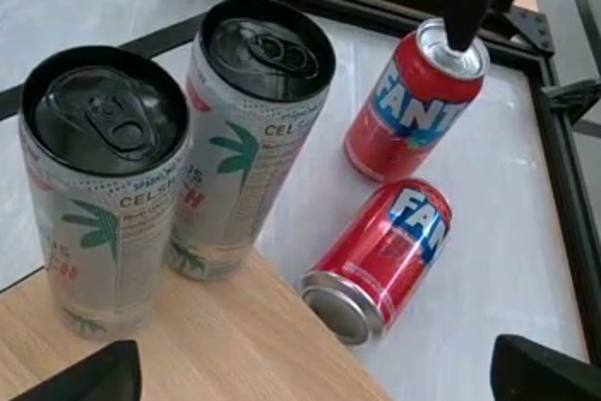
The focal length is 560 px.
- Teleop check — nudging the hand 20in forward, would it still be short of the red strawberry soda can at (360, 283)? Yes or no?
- no
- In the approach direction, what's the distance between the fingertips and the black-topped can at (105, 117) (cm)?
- about 9.5cm
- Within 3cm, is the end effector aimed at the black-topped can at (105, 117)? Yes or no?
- no
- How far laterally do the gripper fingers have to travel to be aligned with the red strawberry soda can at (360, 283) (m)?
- 0.048m right
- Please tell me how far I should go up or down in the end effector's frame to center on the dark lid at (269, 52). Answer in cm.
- 6.2cm up
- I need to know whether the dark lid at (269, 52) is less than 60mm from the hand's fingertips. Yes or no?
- no
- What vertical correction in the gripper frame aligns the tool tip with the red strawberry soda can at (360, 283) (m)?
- 0.067m down
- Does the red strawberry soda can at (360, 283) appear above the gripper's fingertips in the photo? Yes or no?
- yes
